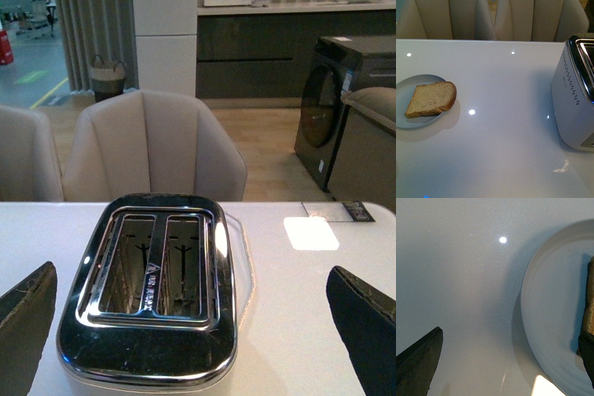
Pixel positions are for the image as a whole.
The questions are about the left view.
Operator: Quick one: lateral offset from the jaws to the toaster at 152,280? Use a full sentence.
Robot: The lateral move that lines the hand up with the toaster at 152,280 is 1.9 centimeters left.
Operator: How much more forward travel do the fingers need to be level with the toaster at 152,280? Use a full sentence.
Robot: Moving straight along its axis, the tool tip reaches the level of the toaster at 152,280 after 15.0 centimeters.
